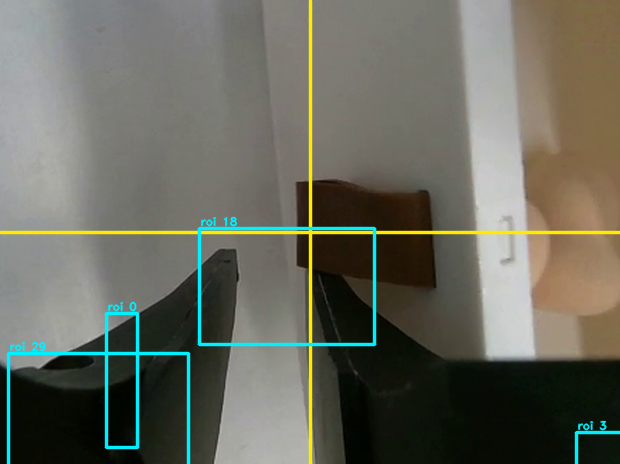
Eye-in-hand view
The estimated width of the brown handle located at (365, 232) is 19 mm.
